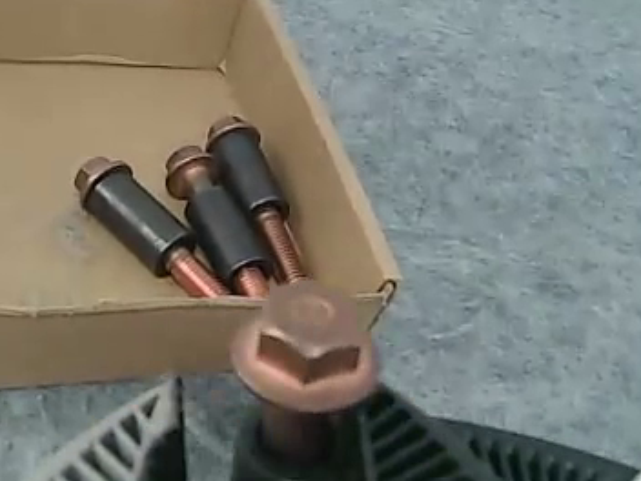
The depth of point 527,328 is 280 mm.
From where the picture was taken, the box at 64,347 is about 205 mm away.
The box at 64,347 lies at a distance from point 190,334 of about 33 mm.
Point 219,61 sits 346 mm from the camera.
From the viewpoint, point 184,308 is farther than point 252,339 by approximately 94 mm.
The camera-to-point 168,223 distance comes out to 256 mm.
